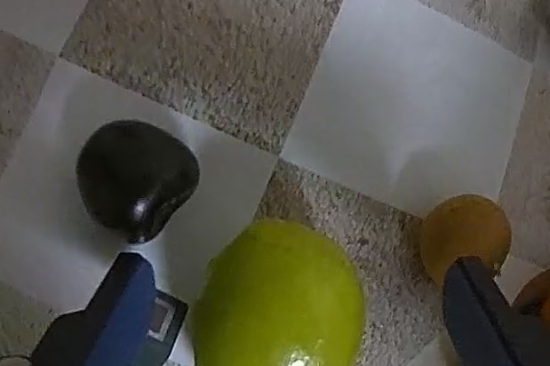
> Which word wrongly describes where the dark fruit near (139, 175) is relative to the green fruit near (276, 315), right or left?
Right
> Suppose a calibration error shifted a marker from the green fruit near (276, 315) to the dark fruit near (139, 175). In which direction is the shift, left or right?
Left
